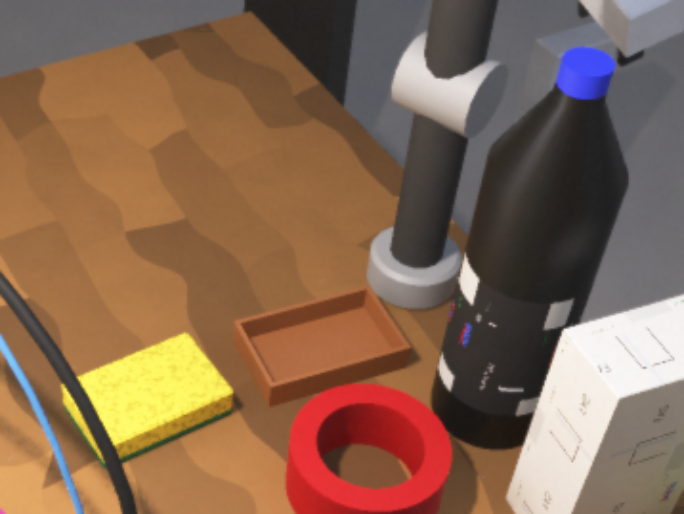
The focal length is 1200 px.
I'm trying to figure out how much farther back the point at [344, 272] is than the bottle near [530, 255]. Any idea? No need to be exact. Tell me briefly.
Around 26 cm deeper.

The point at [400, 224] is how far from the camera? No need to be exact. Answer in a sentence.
It's 98 cm away.

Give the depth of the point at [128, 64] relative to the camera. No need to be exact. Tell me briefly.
Close to 123 cm.

